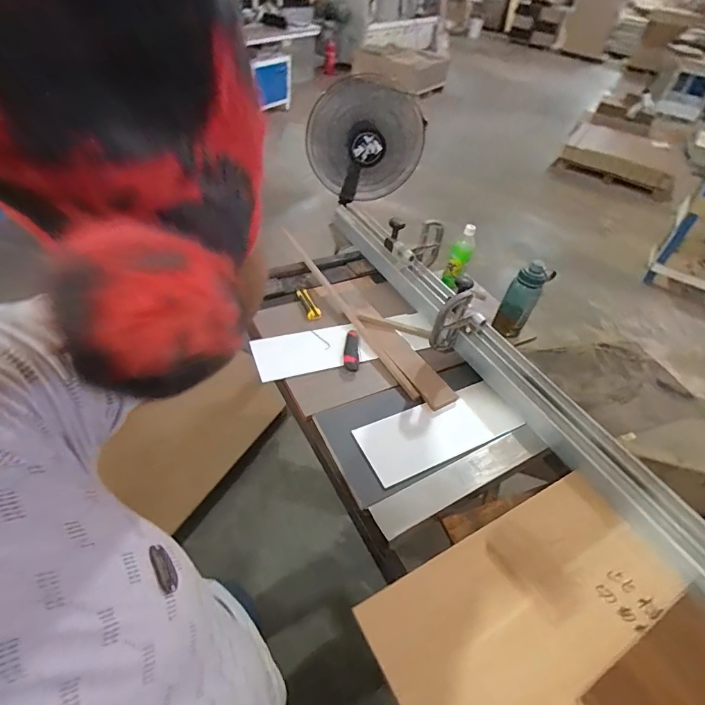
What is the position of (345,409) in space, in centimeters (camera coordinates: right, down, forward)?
(-1.5, 13.0, 97.1)

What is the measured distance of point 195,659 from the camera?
285mm

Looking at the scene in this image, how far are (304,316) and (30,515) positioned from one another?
0.969 metres

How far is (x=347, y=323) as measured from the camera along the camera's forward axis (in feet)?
3.774

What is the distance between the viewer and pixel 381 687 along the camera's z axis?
1180 mm

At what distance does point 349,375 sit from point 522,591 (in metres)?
0.562

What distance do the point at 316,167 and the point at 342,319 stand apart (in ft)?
2.669

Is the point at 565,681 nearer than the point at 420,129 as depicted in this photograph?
Yes

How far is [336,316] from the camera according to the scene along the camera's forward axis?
1168 millimetres

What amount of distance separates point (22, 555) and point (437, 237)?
1.199 meters

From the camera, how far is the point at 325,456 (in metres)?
0.906

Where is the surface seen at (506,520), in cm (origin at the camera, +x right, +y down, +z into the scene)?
(28.1, 30.6, 76.7)

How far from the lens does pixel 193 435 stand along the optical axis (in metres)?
2.183

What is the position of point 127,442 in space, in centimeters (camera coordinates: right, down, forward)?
(-112.3, 44.8, 210.2)

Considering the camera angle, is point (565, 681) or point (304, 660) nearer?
point (565, 681)

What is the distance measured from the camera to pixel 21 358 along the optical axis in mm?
237

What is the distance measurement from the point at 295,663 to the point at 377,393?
874mm

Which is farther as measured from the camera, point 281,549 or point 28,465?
point 281,549

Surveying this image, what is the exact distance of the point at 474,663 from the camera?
620 mm

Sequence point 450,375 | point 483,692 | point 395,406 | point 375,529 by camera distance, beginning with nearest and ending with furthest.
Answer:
1. point 483,692
2. point 375,529
3. point 395,406
4. point 450,375

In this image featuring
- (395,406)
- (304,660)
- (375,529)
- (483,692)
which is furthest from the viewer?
(304,660)

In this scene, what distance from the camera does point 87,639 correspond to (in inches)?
8.18

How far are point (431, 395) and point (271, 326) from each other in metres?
0.459
